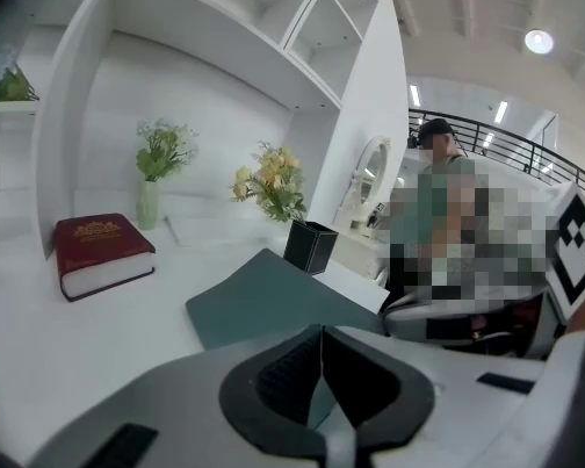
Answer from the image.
Input: how far away is pixel (381, 110) from the camera in this shot
In centimeters, please. A rough figure will do. Just the number.
Output: 115
Input: How far back from the lens is pixel (197, 335), in centimeters? A rough figure will do. Just the number.
Output: 20
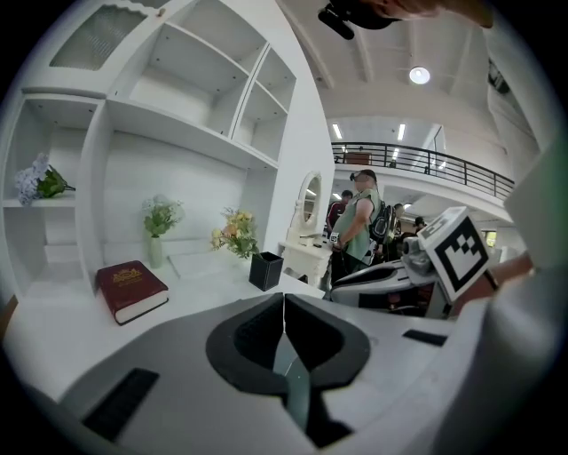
Input: how far away is pixel (225, 245) from the camera in this shot
In centimeters, please. A rough figure will do. Just the number.
Output: 78
Input: How far back from the lens is pixel (174, 136), in centimeters? A rough figure will do. Just the number.
Output: 35
